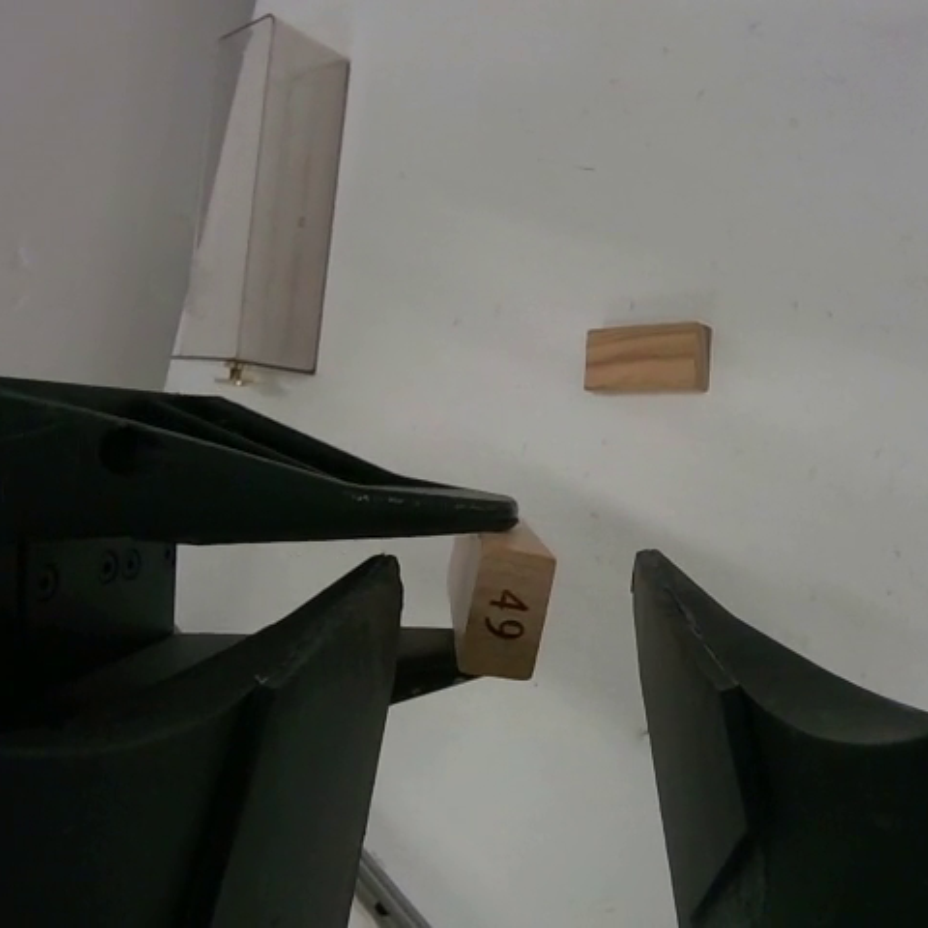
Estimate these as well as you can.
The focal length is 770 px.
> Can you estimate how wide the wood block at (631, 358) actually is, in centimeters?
3.0 cm
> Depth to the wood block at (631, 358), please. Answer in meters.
0.352 m
